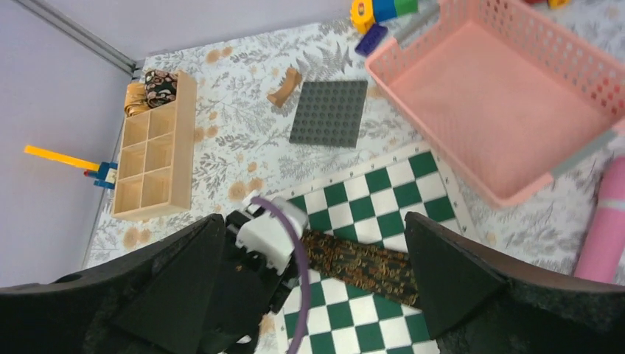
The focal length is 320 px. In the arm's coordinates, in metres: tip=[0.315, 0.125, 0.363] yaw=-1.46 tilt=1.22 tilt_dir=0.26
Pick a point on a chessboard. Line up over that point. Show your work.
Chessboard: pixel (357, 202)
Where the gripper would land: (406, 264)
Offset right in the picture ≈ -0.070 m
Offset up in the picture ≈ 0.100 m
Picture right, in the arm's axes = (cos(yaw), sin(yaw)) = (cos(-1.46), sin(-1.46)) = (0.111, -0.994)
Picture up, in the arm's axes = (-sin(yaw), cos(yaw)) = (0.994, 0.111)
Move = offset right × picture right + offset up × picture up = -0.070 × (0.111, -0.994) + 0.100 × (0.994, 0.111) = (0.092, 0.081) m
Goal = tip + move = (0.315, 0.125) + (0.092, 0.081) = (0.407, 0.206) m
Distance to move = √(0.092² + 0.081²) = 0.123 m
Lined up before moving (within 0.02 m)? 0.123 ≥ 0.02, so no
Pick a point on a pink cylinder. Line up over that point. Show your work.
Pink cylinder: pixel (604, 245)
Where the gripper would land: (406, 264)
Offset right in the picture ≈ 0.227 m
Offset up in the picture ≈ 0.014 m
Picture right, in the arm's axes = (cos(yaw), sin(yaw)) = (cos(-1.46), sin(-1.46)) = (0.111, -0.994)
Picture up, in the arm's axes = (-sin(yaw), cos(yaw)) = (0.994, 0.111)
Move = offset right × picture right + offset up × picture up = 0.227 × (0.111, -0.994) + 0.014 × (0.994, 0.111) = (0.039, -0.224) m
Goal = tip + move = (0.315, 0.125) + (0.039, -0.224) = (0.354, -0.099) m
Distance to move = √(0.039² + (-0.224)²) = 0.227 m
Lined up before moving (within 0.02 m)? 0.227 ≥ 0.02, so no
